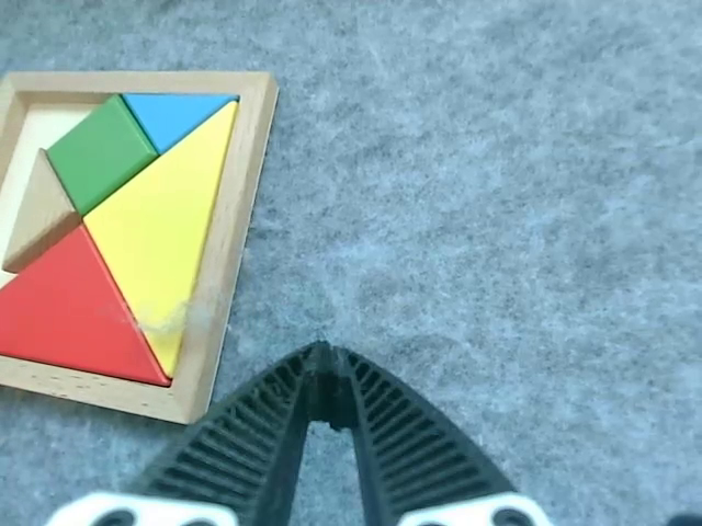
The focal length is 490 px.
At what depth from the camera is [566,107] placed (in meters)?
0.16

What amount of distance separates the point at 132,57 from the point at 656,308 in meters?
0.21

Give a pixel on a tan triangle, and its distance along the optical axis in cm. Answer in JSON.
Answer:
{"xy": [38, 223], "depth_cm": 17.9}

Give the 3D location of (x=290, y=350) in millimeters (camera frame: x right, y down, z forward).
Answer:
(-24, 27, 155)

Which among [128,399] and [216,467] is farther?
[128,399]

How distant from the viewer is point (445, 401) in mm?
142

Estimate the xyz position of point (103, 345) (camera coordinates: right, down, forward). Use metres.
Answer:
(-0.084, 0.027, 0.159)

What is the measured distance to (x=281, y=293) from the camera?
16.2 cm

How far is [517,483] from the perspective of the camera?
13.3 centimetres

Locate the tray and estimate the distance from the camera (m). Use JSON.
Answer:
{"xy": [239, 241], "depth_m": 0.165}

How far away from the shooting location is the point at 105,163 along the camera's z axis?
178mm

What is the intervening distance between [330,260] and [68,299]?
0.293ft

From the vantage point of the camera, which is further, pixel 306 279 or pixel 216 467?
pixel 306 279

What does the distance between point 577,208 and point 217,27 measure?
15.3cm

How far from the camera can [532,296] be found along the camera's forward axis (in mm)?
145

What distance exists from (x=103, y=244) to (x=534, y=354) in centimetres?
14.4

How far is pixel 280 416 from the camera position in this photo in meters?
0.10

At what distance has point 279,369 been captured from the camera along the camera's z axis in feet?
0.38

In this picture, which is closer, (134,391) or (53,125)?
(134,391)
